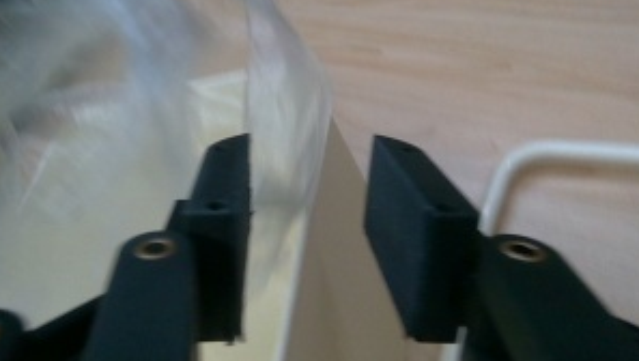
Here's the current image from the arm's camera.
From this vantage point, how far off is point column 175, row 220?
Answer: About 78 mm.
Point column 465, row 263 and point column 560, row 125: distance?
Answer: 238 mm or so.
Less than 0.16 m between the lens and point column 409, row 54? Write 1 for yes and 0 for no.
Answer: 0
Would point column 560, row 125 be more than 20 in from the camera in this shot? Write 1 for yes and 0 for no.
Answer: 0
